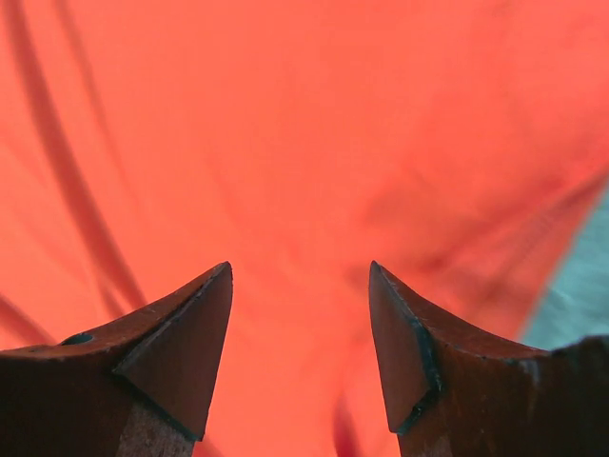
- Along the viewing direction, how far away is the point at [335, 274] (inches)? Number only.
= 9.2
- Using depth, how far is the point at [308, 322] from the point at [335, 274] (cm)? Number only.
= 3.9
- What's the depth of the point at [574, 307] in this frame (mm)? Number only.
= 199
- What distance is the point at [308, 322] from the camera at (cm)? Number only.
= 24.6
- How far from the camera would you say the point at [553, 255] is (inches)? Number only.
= 7.7
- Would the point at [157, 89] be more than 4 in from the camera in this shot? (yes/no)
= Yes
